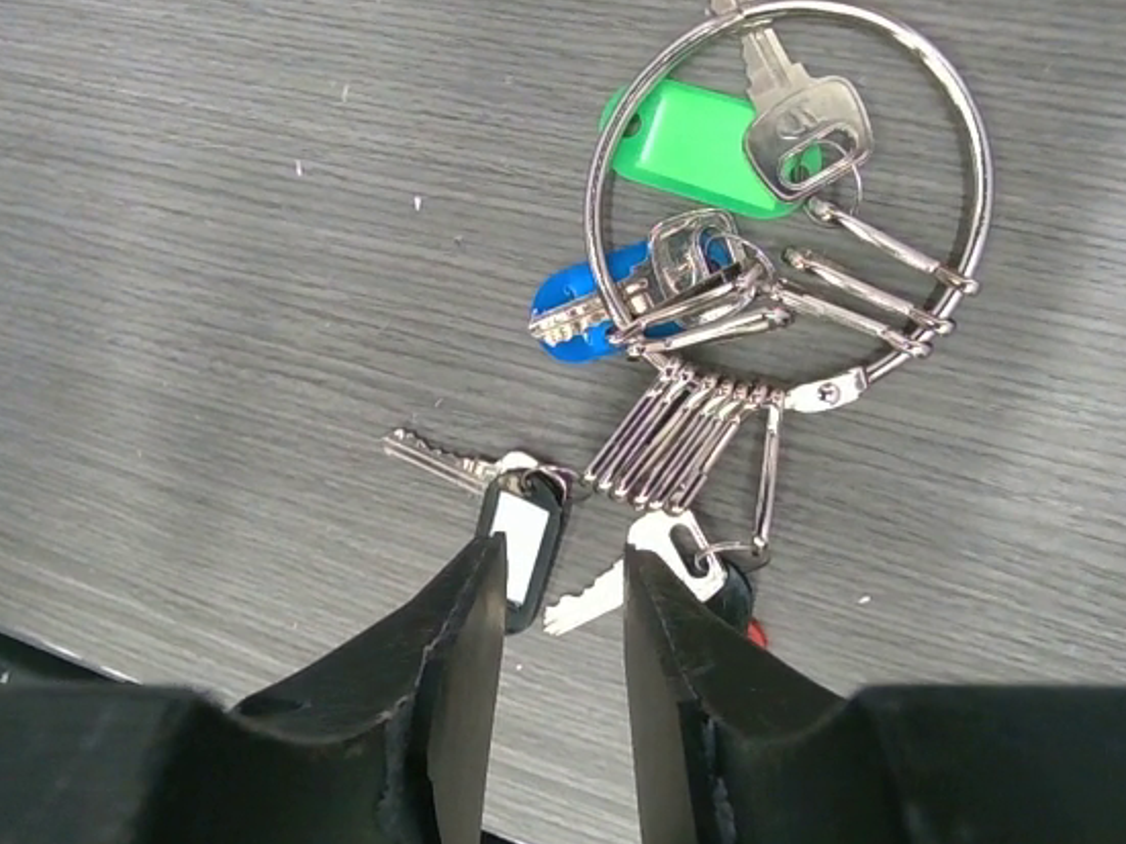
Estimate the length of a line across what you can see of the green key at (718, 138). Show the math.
True size ≈ 2.2 cm
Edge pixels: (699, 200), (732, 97)
Size in the image = √((732 − 699)² + (200 − 97)²) = 108 px
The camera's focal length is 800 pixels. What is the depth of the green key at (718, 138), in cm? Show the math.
Distance = focal length × true size ÷ size in the image = 800 × 2.2 ÷ 108 = 16.3 cm
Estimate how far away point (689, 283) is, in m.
0.178
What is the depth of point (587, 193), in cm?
18.0
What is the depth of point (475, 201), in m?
0.192
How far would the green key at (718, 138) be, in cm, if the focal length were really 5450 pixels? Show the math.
Distance = focal length × true size ÷ size in the image = 5450 × 2.2 ÷ 108 = 111.0 cm
